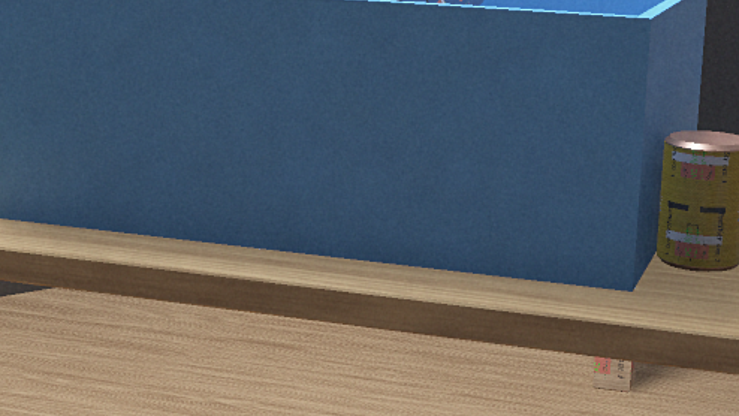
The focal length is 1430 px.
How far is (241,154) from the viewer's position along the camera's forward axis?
4.040 feet

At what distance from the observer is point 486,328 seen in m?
1.101

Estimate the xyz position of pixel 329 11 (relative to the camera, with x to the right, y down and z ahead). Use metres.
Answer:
(-0.032, -0.162, 1.176)

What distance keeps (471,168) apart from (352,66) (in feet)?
0.427

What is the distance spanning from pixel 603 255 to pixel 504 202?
3.57 inches

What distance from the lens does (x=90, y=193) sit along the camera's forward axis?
128.9 cm

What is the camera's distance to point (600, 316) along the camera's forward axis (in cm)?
107.8

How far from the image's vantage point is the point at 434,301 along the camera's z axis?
43.73 inches

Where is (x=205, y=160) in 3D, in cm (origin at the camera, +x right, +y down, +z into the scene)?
(-14.1, -4.1, 124.4)

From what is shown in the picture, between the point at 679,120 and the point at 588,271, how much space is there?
0.258 metres

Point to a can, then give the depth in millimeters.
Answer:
(703, 201), 1186 millimeters

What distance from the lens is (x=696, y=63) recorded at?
1.425 meters

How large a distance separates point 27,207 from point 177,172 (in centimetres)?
15.7

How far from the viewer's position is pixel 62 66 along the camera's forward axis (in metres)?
1.271

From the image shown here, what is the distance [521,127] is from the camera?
3.751ft
